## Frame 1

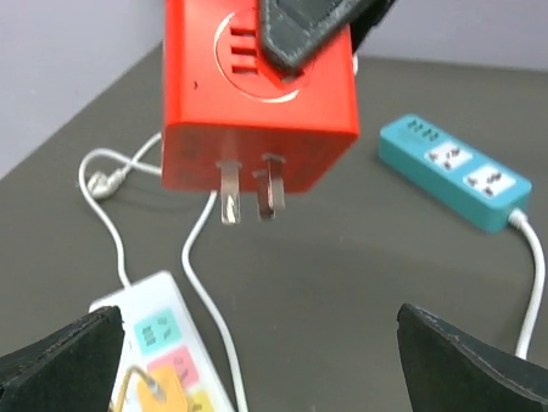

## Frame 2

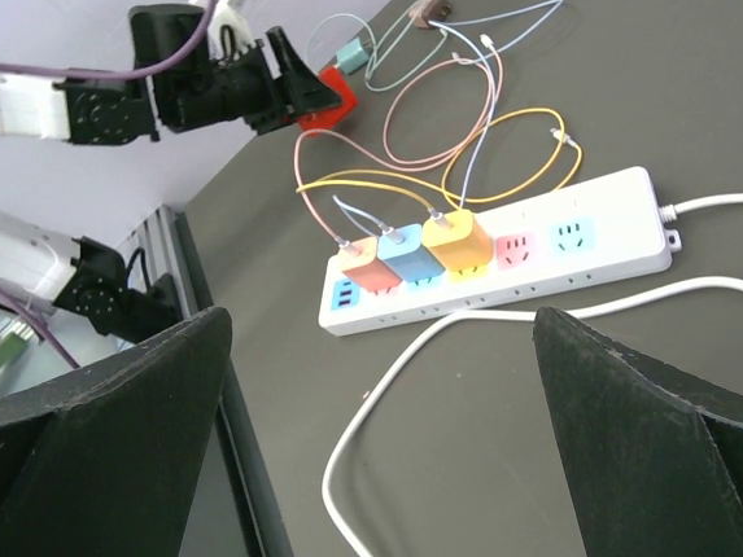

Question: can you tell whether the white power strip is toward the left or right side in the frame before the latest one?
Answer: Left.

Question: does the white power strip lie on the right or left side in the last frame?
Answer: Right.

